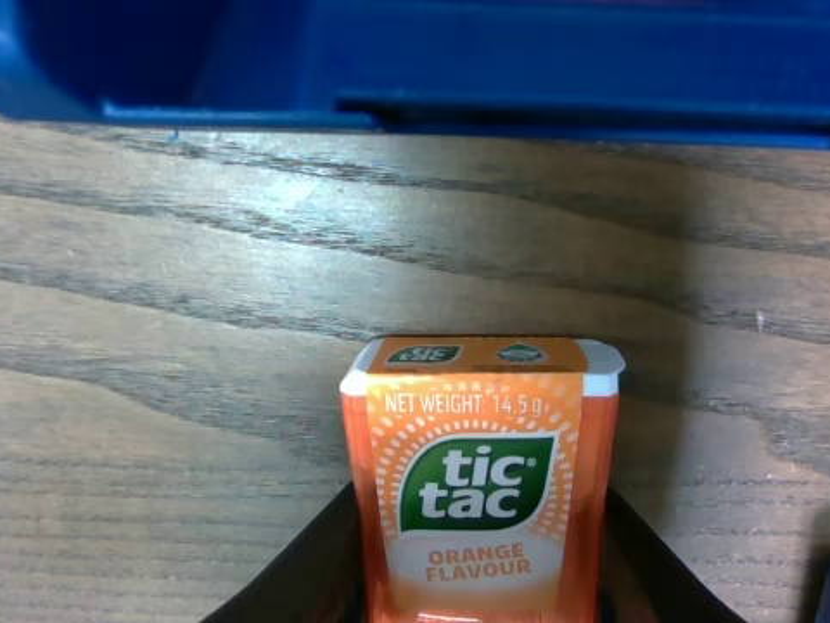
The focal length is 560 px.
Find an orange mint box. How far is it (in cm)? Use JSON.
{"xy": [479, 414], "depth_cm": 7.5}
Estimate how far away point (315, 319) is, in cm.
8.9
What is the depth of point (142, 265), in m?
0.087
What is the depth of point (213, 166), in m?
0.083
